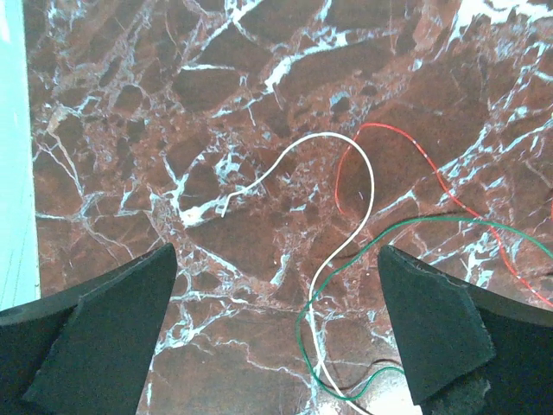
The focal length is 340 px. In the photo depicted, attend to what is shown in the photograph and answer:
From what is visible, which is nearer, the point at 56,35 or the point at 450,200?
the point at 450,200

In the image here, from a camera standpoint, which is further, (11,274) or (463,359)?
(11,274)

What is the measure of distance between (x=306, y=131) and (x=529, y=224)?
18.7cm

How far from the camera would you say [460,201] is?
0.859 feet

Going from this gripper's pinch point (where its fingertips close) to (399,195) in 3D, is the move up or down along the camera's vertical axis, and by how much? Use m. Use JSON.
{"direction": "up", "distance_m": 0.028}

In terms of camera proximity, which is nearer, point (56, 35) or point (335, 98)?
point (335, 98)

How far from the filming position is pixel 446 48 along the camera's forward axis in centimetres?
27.7

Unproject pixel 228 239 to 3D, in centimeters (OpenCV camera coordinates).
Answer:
(-4.5, 2.8, 30.9)

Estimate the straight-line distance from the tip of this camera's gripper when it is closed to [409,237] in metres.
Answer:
0.163

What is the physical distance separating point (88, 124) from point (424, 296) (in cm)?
38.3

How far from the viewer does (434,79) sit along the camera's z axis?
0.277 metres

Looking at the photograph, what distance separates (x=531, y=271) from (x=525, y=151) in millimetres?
89

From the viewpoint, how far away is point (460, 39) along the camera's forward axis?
0.275 metres

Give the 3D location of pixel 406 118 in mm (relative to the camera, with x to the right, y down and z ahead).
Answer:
(107, -75, 280)

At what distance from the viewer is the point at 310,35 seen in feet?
1.017

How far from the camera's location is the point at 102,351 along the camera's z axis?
8.8 cm

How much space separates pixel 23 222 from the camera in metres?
0.397

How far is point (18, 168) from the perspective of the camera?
39.1 cm

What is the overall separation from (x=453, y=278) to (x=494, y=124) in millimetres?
217

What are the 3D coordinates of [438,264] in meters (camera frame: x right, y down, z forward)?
(0.125, 0.043, 0.261)

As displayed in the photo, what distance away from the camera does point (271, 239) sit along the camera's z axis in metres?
0.298

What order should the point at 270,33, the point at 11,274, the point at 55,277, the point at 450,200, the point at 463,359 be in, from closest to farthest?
the point at 463,359 → the point at 450,200 → the point at 270,33 → the point at 55,277 → the point at 11,274

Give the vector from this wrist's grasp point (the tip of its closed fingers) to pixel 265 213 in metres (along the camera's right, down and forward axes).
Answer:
(-0.004, -0.014, 0.153)

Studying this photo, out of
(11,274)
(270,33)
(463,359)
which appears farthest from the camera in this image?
(11,274)

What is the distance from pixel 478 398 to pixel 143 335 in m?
0.099

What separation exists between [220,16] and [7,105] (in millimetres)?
286

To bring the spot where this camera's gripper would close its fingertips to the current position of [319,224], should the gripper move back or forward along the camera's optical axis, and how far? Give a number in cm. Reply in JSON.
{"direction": "forward", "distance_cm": 13.9}
